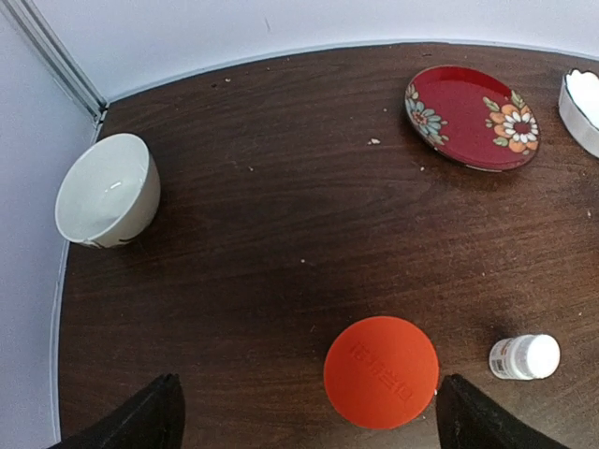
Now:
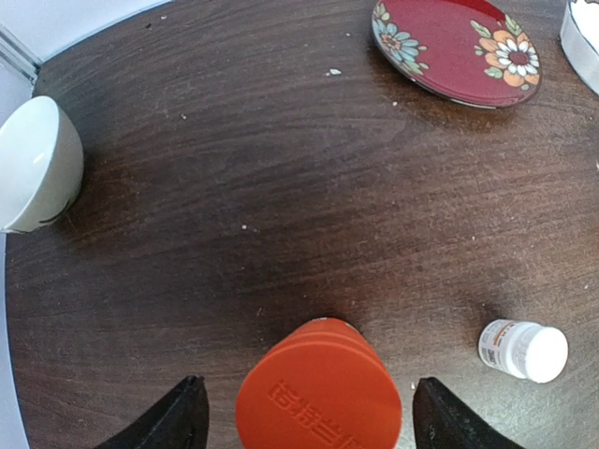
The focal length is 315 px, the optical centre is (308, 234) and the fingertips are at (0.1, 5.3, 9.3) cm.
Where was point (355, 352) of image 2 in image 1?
[409, 328]
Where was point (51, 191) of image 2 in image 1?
[136, 213]
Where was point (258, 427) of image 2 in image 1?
[340, 378]
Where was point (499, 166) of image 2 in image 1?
[504, 217]
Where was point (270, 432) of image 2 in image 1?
[349, 381]
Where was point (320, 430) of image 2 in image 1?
[384, 379]
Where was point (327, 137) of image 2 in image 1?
[369, 194]
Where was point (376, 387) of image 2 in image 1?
[423, 352]
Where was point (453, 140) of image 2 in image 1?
[467, 198]
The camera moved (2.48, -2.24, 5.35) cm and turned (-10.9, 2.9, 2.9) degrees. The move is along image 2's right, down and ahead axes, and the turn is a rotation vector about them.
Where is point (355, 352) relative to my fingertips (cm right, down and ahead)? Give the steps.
In image 1: (409, 328)
Lens distortion: small
With the camera's turn undone = (409, 328) rotated by (10.9, -2.9, -2.9) degrees = (391, 260)
Disparity in y = 260 - 352 = -92 px
Pixels from centre = 260 - 234 = 26 px
Depth = (focal length · move down - pixels from centre · move ahead) / disparity = (315 · (-2.24) - 26 · 5.35) / (-92) = (-705.6 - 139.1) / (-92) = -844.7 / (-92) = 9.2 cm
Right of the camera ≈ 1.4 cm
Down from the camera ≈ 3.6 cm
From the fingertips = (right, down, depth) - fingertips = (1.4, 3.6, 9.2) - (0.1, 5.3, 9.3) = (1.3, -1.7, -0.1) cm
Would closing now pinch that exact spot? maybe
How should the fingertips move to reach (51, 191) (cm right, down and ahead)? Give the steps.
In image 1: (136, 213)
Lens distortion: too large to triangulate
Depth by eye ≈ 17.4 cm
Right of the camera ≈ -18.6 cm
Down from the camera ≈ -3.1 cm
From the fingertips = (right, down, depth) - fingertips = (-18.6, -3.1, 17.4) - (0.1, 5.3, 9.3) = (-18.7, -8.4, 8.1) cm
Would closing now pinch that exact spot? no
